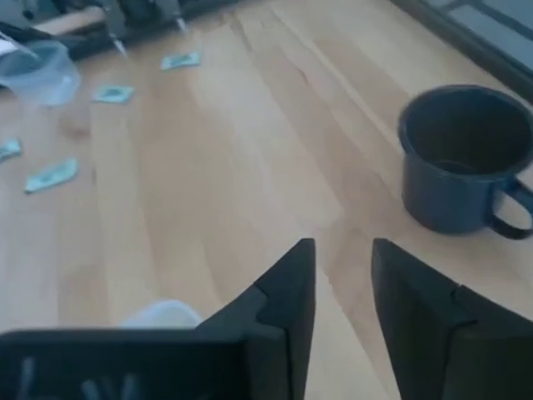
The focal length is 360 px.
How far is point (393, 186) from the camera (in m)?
0.36
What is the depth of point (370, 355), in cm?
27.4
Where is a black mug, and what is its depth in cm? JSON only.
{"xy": [472, 156], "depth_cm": 33.7}
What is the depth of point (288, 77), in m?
0.49
